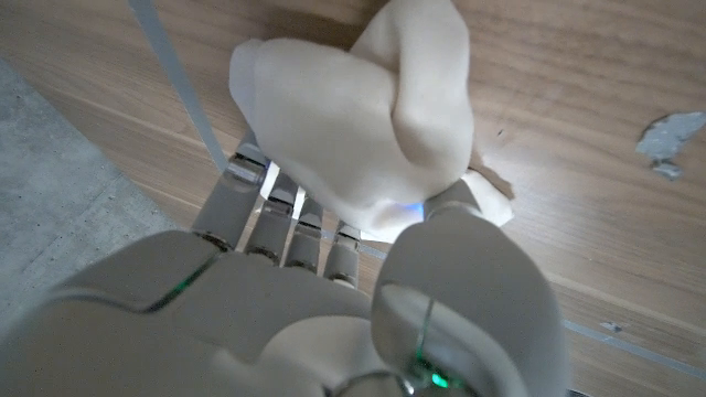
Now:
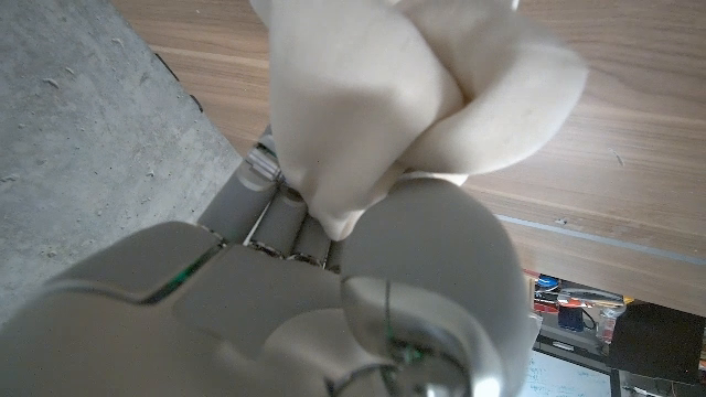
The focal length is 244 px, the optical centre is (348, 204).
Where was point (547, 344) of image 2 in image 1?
out of view
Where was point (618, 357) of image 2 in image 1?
out of view
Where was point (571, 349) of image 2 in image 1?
out of view
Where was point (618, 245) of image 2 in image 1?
[682, 374]
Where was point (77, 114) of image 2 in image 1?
out of view
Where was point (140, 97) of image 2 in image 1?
out of view
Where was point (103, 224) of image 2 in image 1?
out of view
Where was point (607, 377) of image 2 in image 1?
out of view
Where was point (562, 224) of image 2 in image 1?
[612, 330]
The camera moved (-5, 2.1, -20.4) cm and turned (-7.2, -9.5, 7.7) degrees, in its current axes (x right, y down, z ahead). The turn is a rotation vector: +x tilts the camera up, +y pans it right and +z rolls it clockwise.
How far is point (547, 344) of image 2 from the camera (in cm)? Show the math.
Match in image 1: out of view, so can't triangulate
Estimated depth ~ 178.1 cm
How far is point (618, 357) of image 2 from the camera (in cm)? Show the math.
Match in image 1: out of view, so can't triangulate
Estimated depth ~ 81.0 cm
